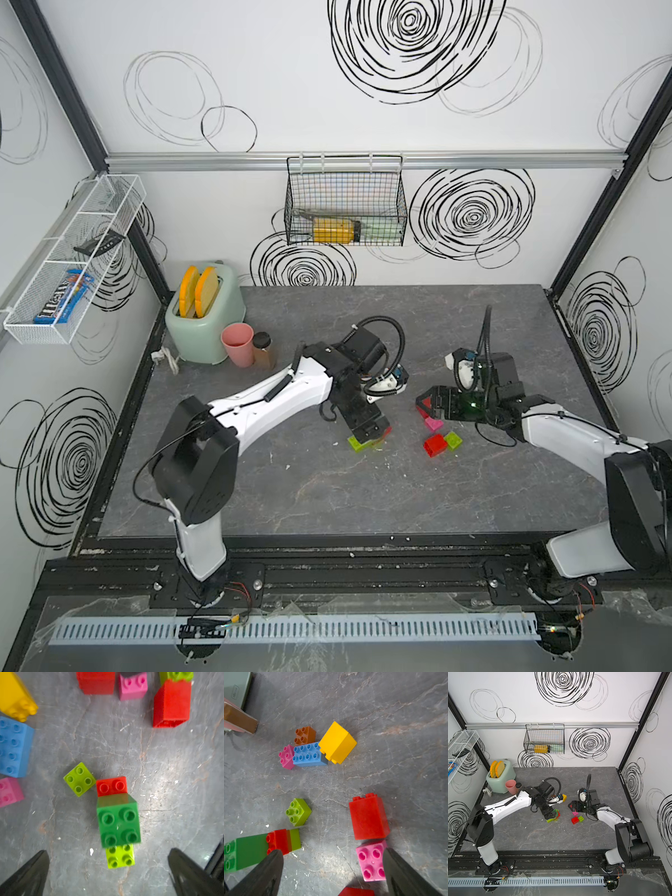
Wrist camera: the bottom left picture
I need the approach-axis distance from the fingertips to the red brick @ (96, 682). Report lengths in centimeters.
11.9 centimetres
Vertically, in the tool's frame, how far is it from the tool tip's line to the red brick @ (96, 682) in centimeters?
12.2 centimetres up
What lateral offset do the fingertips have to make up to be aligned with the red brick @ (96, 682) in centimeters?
1.3 centimetres to the left
